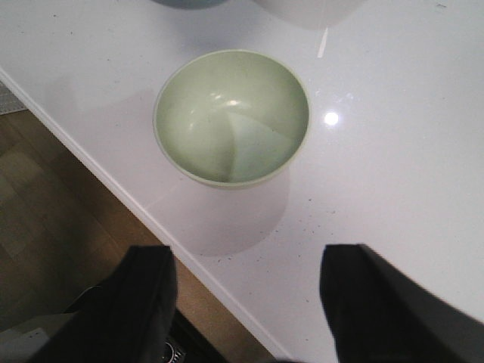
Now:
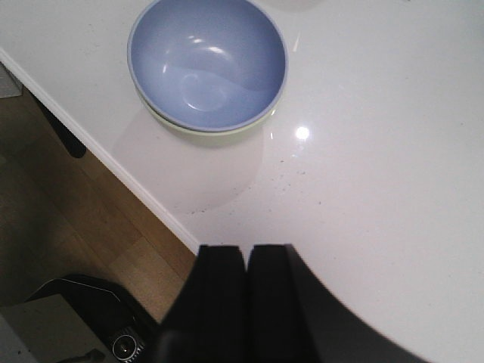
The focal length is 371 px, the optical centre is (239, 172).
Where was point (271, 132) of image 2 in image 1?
[298, 168]
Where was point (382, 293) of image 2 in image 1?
hidden
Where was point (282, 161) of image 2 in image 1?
[310, 200]
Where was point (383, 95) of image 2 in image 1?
[418, 120]
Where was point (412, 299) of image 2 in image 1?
hidden
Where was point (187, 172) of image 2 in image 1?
[213, 217]
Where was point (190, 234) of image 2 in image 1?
[218, 283]
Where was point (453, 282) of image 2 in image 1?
out of view
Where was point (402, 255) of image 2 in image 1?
hidden
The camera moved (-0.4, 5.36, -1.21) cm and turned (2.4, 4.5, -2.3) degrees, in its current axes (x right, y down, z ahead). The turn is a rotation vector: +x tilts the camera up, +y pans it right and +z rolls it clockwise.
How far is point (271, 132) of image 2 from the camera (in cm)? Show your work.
Same point in image 1: (298, 168)
Lens distortion: small
With the camera's turn undone = (298, 168) rotated by (-2.4, -4.5, 2.3) degrees = (268, 185)
Shift in y = 185 - 132 = 53 px
Pixels from centre = 185 - 172 = 13 px
Depth = (focal length * move down - pixels from centre * move ahead) / shift = (371 * 5.36 - 13 * (-1.21)) / 53 = (1988.56 - (-15.73)) / 53 = 2004.29 / 53 = 37.8 cm
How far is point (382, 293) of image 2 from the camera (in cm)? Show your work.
Same point in image 1: hidden, so can't triangulate
Depth by eye ≈ 31.3 cm
